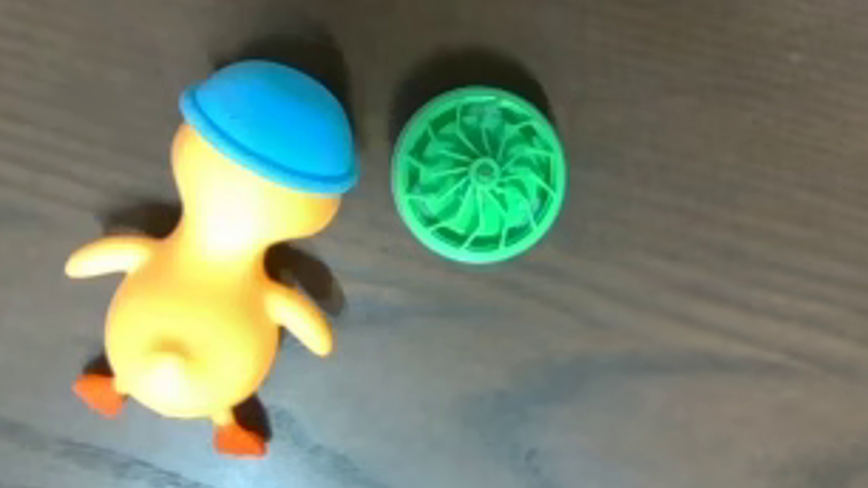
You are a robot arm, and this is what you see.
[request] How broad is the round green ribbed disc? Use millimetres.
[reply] 51
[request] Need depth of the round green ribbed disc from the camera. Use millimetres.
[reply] 269
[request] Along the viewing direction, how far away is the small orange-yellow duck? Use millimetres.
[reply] 254
